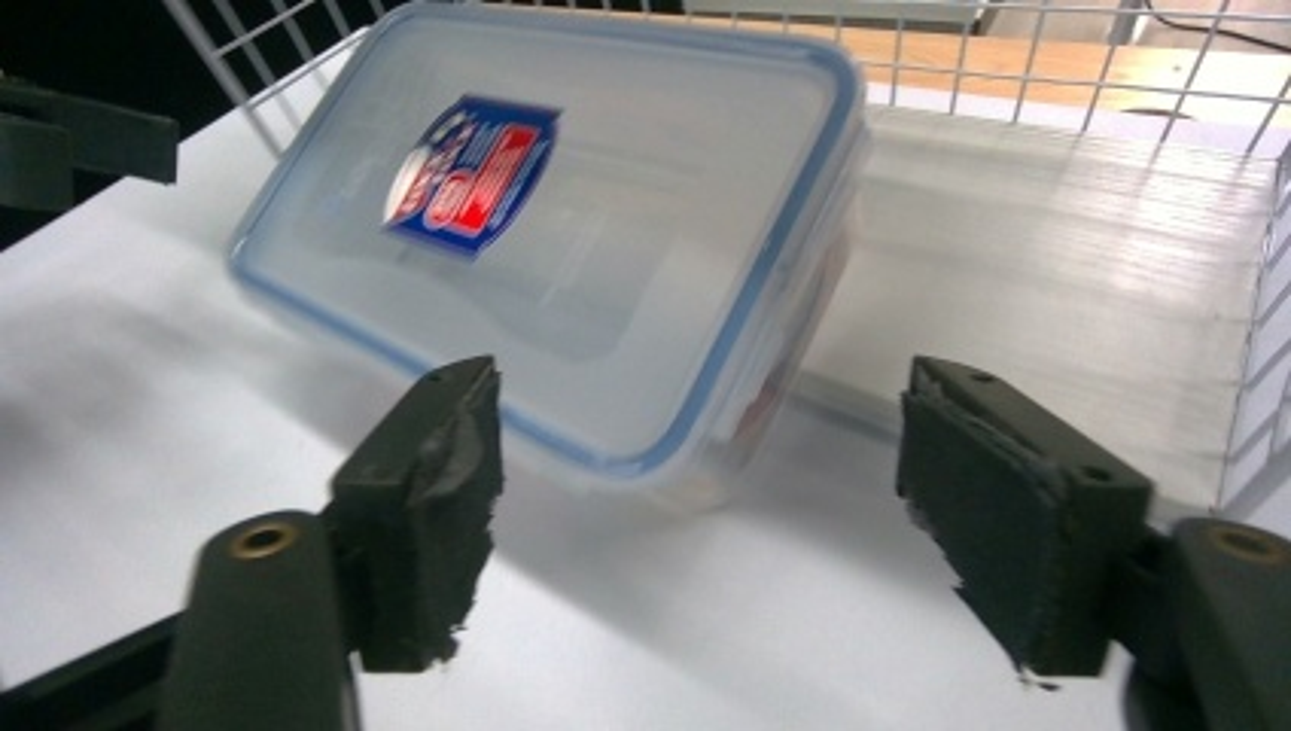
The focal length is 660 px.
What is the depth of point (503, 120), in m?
0.193
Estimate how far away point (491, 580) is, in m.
0.198
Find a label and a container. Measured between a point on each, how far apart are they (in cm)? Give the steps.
Label: pixel (473, 169), depth: about 19.2 cm
Container: pixel (558, 190), depth: about 17.7 cm
Offset across the image: about 2.9 cm
Depth offset = 19.2 - 17.7 = 1.5 cm
Distance = sqrt(offset across the image^2 + depth offset^2) = sqrt(2.9^2 + 1.5^2) = 3.3 cm
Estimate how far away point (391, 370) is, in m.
0.181
